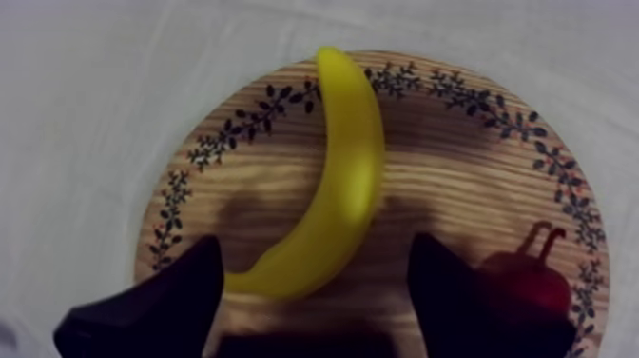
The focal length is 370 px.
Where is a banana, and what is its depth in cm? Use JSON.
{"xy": [348, 162], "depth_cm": 18.4}
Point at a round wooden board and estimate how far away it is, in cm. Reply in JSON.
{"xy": [447, 162], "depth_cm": 20.2}
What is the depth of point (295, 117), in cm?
21.7
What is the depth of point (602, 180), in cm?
19.0
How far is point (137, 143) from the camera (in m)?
0.24
